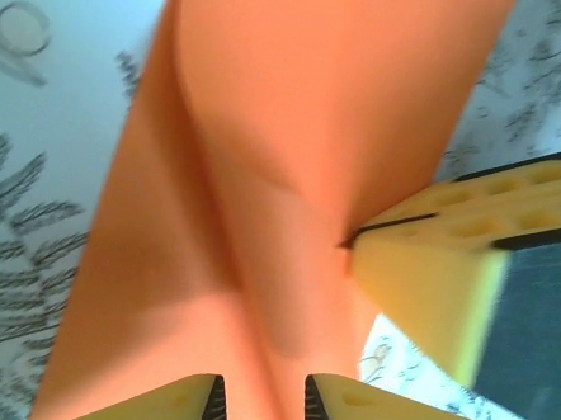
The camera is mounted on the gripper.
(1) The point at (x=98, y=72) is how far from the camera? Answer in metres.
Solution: 0.080 m.
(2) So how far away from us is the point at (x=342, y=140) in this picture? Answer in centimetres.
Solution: 12.1 cm.
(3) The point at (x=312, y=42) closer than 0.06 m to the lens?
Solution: No.
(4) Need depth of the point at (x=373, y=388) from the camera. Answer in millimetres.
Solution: 83 mm.
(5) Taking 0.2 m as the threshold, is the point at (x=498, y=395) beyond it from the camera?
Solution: No.
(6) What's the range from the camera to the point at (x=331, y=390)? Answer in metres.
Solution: 0.081 m.
